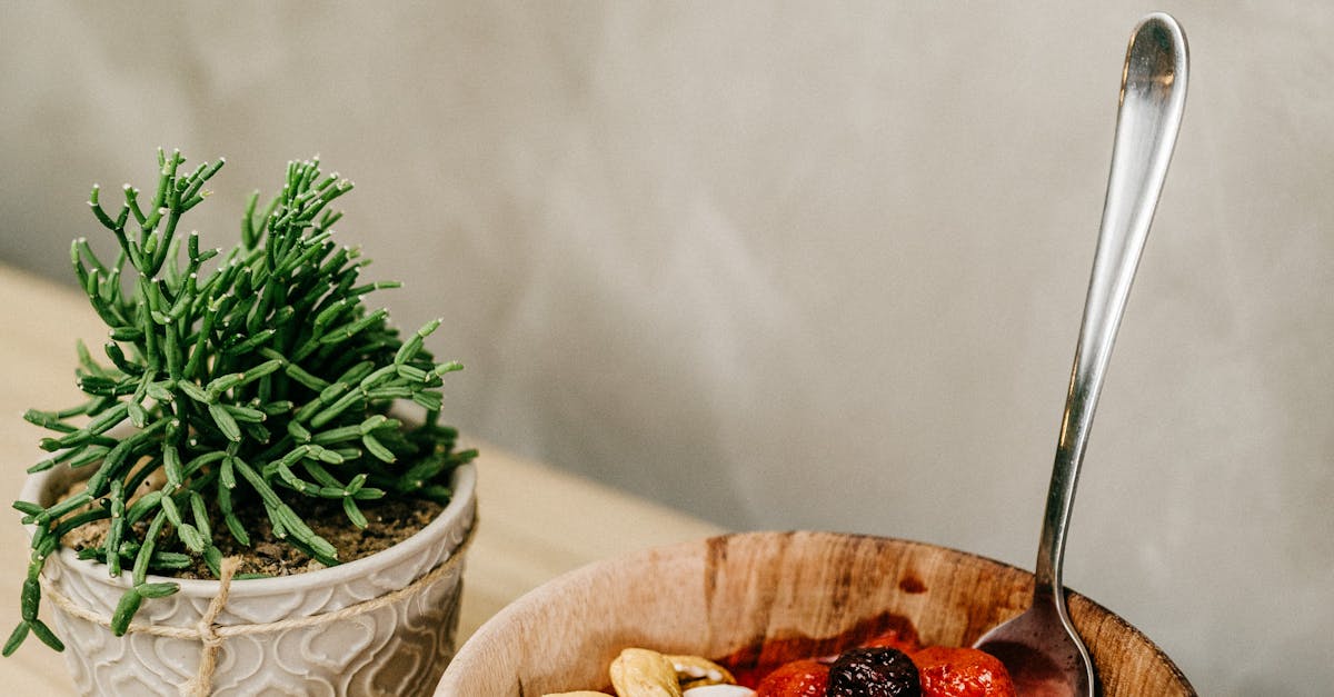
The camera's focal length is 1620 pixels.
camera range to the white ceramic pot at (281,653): 35.6 centimeters
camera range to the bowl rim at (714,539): 38.3 centimeters
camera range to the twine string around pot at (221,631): 34.7 centimeters
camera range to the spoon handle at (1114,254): 36.0 centimeters
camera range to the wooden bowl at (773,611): 38.8 centimeters
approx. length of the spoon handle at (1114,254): 13.2 centimeters
